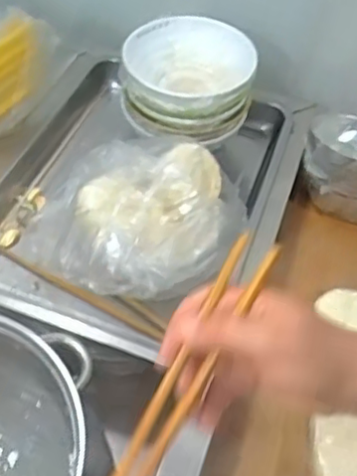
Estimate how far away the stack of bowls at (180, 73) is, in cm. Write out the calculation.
Edge pixels: (119, 71), (257, 71)
Physical span ~ 20.0 cm
Span in the image = 257 - 119 = 138 px
Focal length ~ 640 px
Distance from the camera = focal length * physical span / span in the image = 640 * 20.0 / 138 = 92.8 cm
